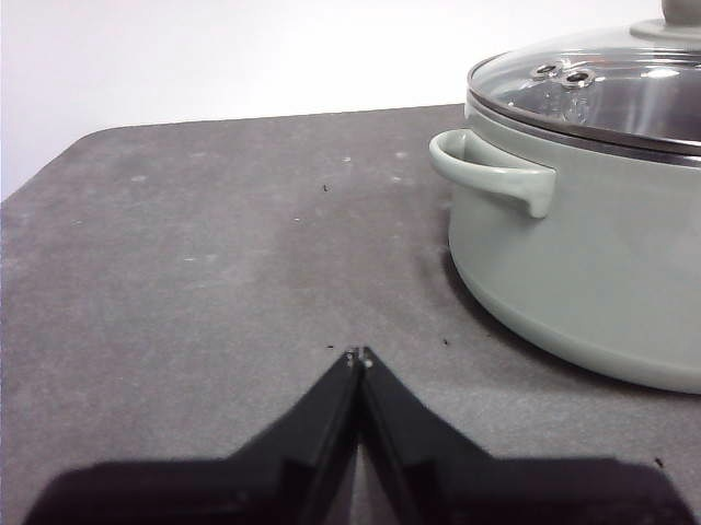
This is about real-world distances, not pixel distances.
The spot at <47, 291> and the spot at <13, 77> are 0.465 m apart.
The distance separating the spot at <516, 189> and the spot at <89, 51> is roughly 0.668 m.
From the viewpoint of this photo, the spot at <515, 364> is 0.291 m away.
